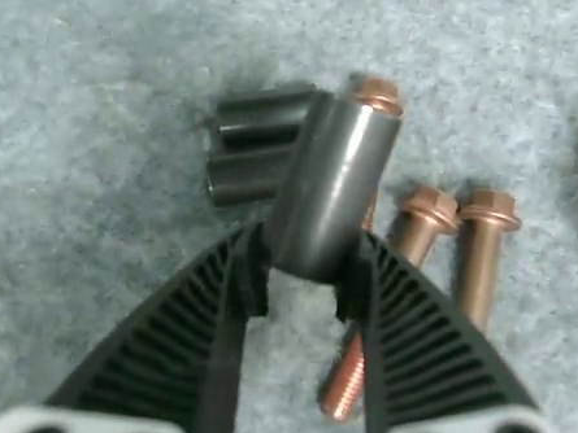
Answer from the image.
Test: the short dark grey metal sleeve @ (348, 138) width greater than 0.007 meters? yes
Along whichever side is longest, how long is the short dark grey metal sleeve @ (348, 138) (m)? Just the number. 0.037
